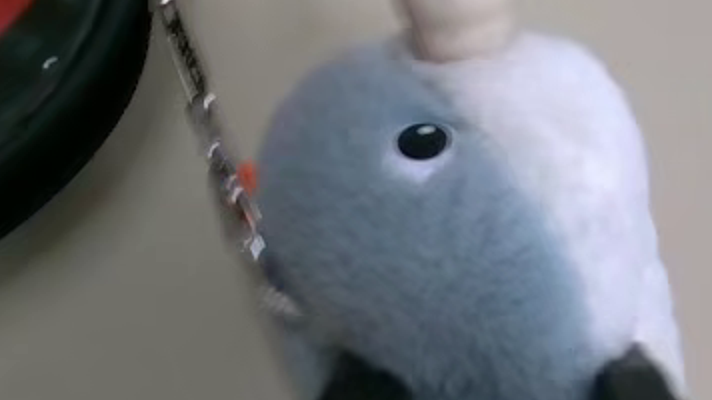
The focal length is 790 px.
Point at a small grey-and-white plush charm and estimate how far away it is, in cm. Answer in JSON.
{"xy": [463, 275], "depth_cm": 8.1}
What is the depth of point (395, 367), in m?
0.083
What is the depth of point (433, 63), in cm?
9.0
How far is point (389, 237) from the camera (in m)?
0.083
